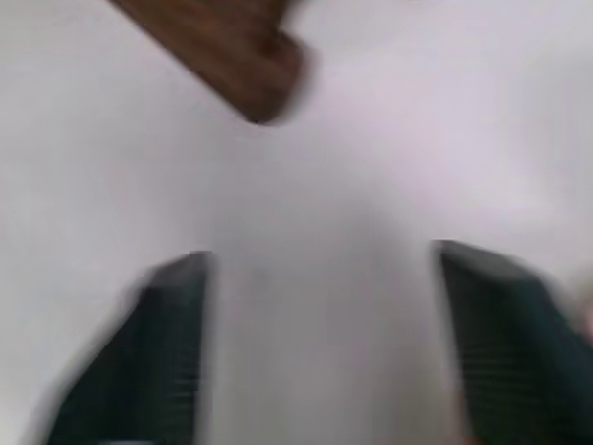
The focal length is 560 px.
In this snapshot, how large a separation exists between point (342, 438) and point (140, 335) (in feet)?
0.243

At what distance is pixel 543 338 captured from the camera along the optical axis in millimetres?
70

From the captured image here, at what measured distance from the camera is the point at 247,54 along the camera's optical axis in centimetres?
16.9

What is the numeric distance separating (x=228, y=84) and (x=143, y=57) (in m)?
0.034

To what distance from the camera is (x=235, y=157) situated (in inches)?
6.85

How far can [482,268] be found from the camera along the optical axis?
0.283ft

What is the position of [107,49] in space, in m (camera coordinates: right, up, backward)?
(-0.062, 0.057, -0.182)

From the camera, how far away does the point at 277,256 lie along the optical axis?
0.514 feet

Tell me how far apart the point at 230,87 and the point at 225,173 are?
2.7 cm

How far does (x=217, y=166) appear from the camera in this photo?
171 millimetres

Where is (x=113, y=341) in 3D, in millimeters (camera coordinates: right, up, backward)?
(-24, -15, -71)

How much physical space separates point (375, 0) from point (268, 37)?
0.074 m

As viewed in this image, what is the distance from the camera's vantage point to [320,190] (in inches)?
6.85

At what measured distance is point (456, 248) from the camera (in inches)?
4.10

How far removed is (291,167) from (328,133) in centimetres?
1.9

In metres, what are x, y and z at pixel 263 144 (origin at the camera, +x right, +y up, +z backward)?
(-0.011, 0.024, -0.179)

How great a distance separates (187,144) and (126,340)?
0.109m

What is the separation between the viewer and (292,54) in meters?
0.170
